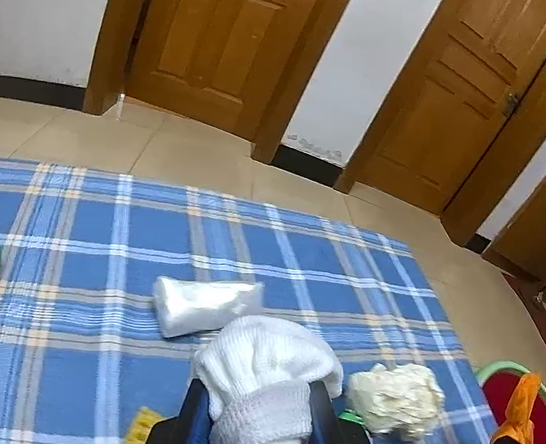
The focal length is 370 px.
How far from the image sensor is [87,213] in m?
0.286

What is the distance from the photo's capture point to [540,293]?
6.647ft

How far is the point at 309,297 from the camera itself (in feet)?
1.017

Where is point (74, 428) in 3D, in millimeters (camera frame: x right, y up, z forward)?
(-106, -104, 151)

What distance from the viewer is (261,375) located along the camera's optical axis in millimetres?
102

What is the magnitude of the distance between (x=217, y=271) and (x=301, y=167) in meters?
1.609

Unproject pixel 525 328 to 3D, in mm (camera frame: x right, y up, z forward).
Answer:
(1492, -543, 1737)

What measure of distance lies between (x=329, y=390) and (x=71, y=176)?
313 mm

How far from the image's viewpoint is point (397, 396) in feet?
0.670

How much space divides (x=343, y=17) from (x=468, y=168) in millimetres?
1289

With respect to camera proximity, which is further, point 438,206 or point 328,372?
point 438,206

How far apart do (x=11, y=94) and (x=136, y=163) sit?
935mm

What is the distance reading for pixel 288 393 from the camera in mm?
98

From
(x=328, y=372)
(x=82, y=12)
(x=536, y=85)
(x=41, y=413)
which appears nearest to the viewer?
(x=328, y=372)

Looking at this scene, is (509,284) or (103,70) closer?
(103,70)

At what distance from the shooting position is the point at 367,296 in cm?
34.3

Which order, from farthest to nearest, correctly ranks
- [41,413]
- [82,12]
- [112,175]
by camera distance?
[82,12] → [112,175] → [41,413]

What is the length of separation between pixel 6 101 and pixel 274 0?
1.417 meters

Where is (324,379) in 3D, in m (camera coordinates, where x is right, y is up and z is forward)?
(0.016, -0.048, 0.107)

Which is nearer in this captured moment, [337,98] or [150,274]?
[150,274]

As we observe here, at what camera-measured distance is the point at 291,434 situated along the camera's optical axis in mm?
87

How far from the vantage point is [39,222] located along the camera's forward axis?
0.256 meters

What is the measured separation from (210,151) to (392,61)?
95.5cm
